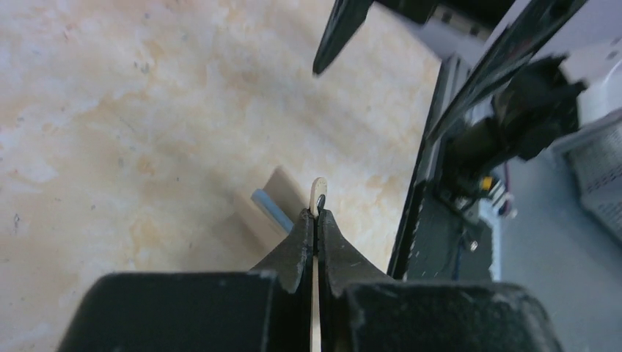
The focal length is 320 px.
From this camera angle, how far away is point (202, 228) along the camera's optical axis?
0.21 metres

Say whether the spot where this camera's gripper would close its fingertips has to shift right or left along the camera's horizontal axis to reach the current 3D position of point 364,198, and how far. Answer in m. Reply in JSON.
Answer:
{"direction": "right", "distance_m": 0.048}

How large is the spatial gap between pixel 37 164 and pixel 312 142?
0.20 meters

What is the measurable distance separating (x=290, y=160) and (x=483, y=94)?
0.536 feet

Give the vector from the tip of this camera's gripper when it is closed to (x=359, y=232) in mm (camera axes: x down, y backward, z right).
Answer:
(32, -139, 39)

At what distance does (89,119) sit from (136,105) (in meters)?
0.03

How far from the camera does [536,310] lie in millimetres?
31

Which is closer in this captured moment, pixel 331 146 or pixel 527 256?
pixel 331 146

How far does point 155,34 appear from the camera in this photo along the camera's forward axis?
271 mm

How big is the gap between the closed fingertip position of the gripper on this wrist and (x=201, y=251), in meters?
0.10

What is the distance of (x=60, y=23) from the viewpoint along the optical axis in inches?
9.03

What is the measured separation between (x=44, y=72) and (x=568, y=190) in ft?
2.61

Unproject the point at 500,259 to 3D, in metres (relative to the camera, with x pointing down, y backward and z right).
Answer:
(0.101, -0.379, 0.222)

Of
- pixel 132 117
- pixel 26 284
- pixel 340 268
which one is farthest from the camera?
pixel 132 117

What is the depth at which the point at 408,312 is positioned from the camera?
0.102ft

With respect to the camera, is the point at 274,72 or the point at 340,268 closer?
the point at 340,268

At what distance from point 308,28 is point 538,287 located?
0.44 m

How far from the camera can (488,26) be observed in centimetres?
19.5

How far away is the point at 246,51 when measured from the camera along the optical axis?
322 mm

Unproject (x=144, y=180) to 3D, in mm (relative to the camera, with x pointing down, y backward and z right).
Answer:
(3, -209, -114)

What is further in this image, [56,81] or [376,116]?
[376,116]

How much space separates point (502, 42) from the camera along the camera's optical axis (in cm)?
15.2

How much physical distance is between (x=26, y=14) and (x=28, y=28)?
0.043 feet

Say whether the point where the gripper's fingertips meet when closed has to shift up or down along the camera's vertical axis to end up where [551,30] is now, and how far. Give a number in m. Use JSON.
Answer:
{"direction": "up", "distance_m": 0.089}

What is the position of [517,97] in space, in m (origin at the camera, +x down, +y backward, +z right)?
(-0.084, -0.336, 0.216)

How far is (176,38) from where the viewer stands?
28.1 centimetres

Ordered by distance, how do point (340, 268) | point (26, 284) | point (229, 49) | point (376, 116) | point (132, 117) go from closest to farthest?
point (340, 268) < point (26, 284) < point (132, 117) < point (229, 49) < point (376, 116)
